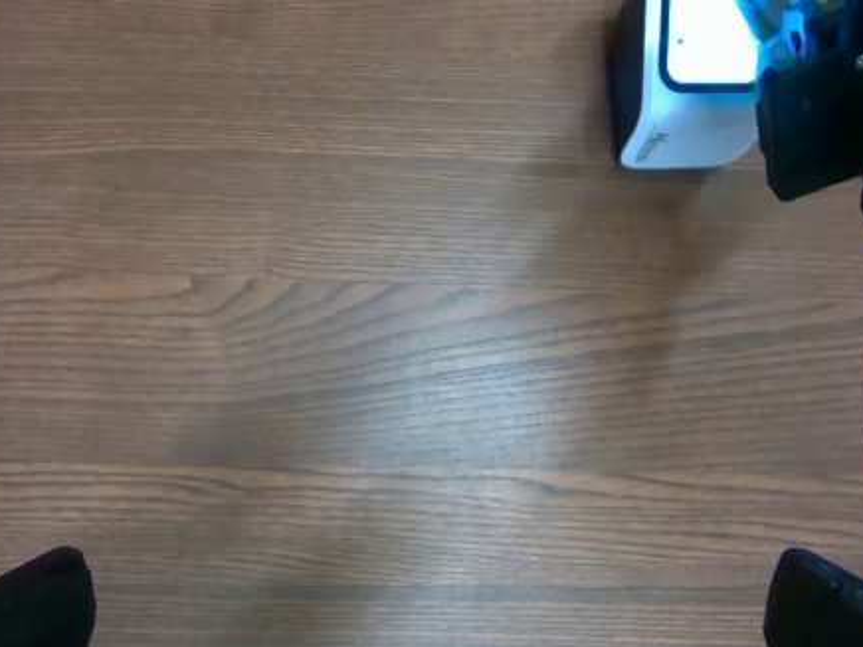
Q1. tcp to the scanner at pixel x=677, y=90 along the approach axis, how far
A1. 352 millimeters.

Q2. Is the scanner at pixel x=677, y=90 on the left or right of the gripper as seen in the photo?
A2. Right.

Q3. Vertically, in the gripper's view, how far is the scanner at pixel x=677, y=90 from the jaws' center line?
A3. 48 millimeters up.

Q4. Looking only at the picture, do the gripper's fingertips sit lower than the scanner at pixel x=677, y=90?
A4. Yes.

